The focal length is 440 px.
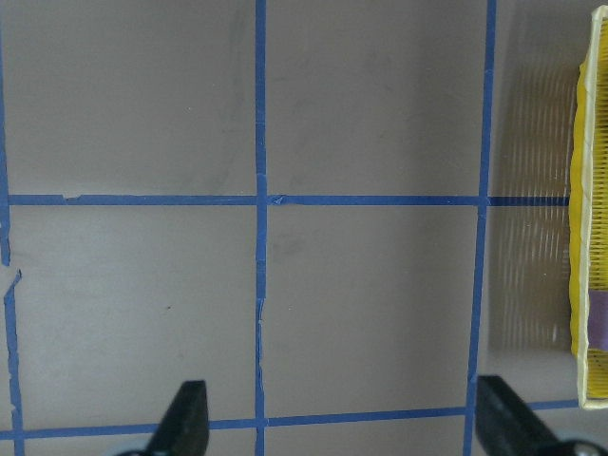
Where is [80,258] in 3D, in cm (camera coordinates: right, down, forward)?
(-22.7, 3.3, 43.5)

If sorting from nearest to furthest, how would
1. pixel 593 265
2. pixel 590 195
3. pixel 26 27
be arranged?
1. pixel 26 27
2. pixel 590 195
3. pixel 593 265

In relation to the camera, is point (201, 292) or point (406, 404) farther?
point (406, 404)

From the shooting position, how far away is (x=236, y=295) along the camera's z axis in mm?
457

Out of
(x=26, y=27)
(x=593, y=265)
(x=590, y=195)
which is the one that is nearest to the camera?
(x=26, y=27)

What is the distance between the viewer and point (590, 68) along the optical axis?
1.455 ft

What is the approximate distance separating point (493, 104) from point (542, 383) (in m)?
0.327

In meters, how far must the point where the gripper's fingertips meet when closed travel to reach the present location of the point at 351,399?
0.354

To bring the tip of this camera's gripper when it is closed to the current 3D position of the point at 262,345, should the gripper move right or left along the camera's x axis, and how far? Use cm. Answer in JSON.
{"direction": "left", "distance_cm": 6.1}

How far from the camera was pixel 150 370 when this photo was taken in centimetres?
45.6

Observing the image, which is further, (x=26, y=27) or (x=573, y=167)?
(x=573, y=167)

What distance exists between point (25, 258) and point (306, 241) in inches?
10.92

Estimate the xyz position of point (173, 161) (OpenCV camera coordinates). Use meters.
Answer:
(-0.135, -0.064, 0.435)

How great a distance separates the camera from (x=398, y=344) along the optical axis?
486mm

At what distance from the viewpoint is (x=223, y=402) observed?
0.469 m

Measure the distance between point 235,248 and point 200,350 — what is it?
0.113 meters

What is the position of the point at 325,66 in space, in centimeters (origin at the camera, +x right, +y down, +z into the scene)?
(1.6, -16.0, 44.2)

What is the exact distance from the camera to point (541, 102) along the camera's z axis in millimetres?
474

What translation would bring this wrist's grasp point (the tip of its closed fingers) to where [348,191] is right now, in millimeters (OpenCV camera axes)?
(29, -95, 300)

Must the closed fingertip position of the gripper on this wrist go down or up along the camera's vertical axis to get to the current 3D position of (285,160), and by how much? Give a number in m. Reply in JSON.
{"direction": "up", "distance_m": 0.126}

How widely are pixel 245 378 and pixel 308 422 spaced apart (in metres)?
0.087

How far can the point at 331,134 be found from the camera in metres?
0.451

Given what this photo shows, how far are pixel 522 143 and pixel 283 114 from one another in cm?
26.2

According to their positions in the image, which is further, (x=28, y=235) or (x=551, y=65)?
(x=551, y=65)

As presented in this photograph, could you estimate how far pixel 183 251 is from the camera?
446 mm

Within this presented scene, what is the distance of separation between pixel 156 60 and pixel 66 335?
11.35 inches

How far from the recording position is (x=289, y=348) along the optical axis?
0.471 meters
